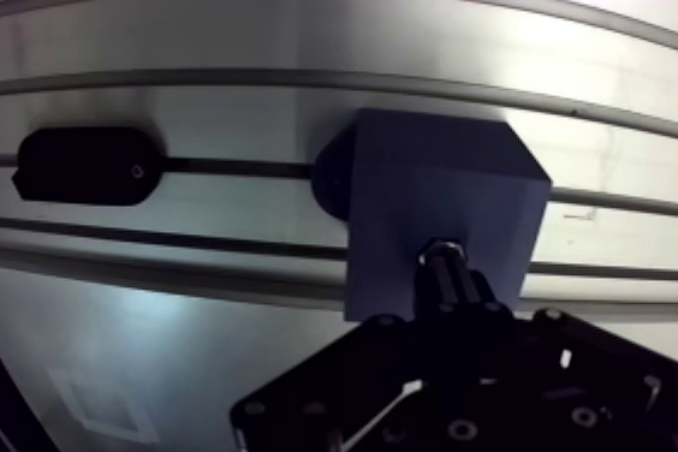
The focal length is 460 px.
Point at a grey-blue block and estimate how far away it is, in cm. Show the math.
Pixel: (451, 180)
Endpoints: (348, 214), (539, 227)
Apparent size = √((539 − 348)² + (227 − 214)²) = 191 px
Physical size ≈ 7.4 cm
Distance = focal length × physical size / apparent size = 460 × 7.4 / 191 = 17.8 cm
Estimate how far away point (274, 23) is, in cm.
19.8
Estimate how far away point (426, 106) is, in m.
0.217
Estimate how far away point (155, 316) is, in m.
0.281
